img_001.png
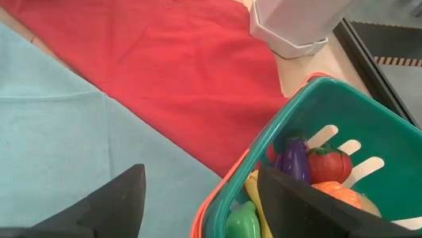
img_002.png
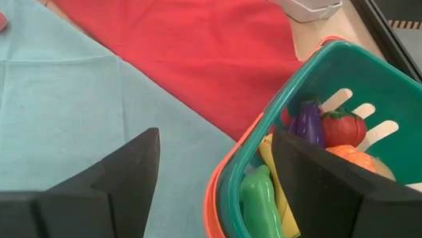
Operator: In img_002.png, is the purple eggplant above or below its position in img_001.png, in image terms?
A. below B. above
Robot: B
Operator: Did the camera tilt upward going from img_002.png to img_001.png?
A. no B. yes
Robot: B
